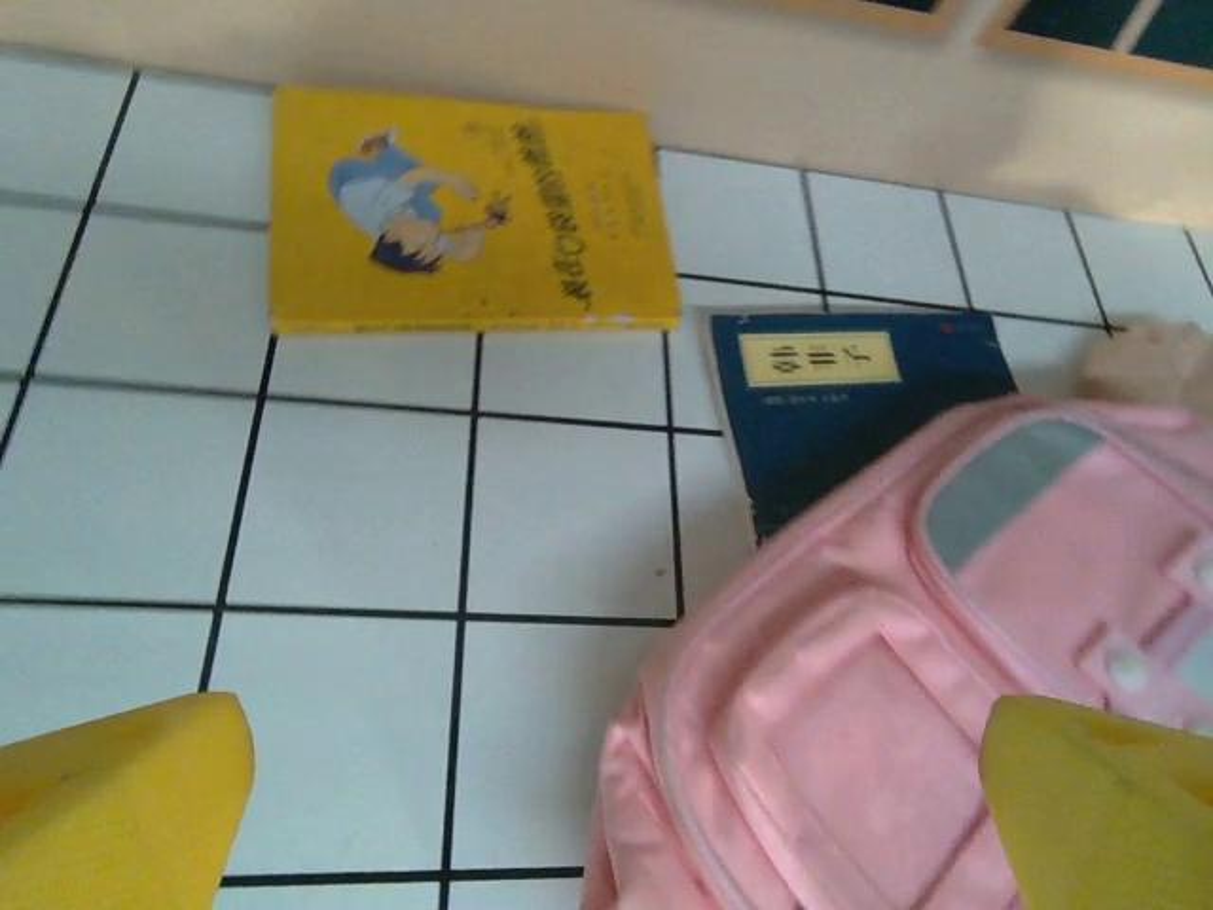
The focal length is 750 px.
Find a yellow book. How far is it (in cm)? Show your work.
Position in the image: (431, 213)
Edge pixels: (273, 211), (662, 211)
Size in pixels = 662 - 273 = 389 px
Actual size ~ 20.7 cm
Depth = focal length * actual size / size in pixels = 750 * 20.7 / 389 = 39.9 cm
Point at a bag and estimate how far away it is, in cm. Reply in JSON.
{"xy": [1026, 548], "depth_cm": 32.2}
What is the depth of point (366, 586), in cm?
32.4
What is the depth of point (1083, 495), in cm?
33.6
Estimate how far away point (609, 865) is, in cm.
26.1
